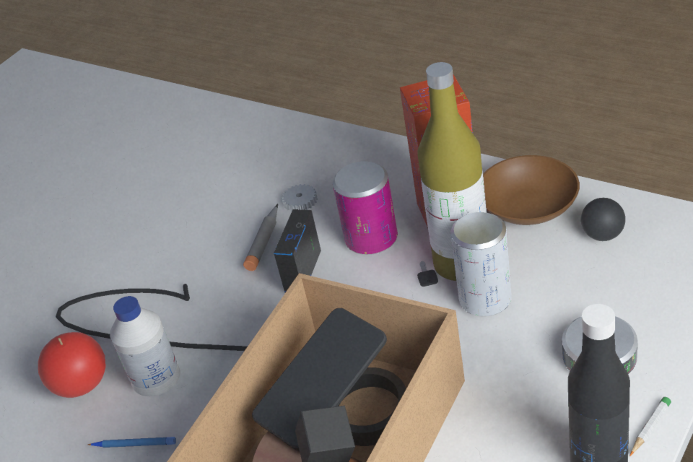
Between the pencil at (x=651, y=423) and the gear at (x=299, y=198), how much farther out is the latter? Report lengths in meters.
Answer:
0.387
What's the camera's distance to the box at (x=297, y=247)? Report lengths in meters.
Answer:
1.362
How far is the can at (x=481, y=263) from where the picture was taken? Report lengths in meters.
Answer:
1.250
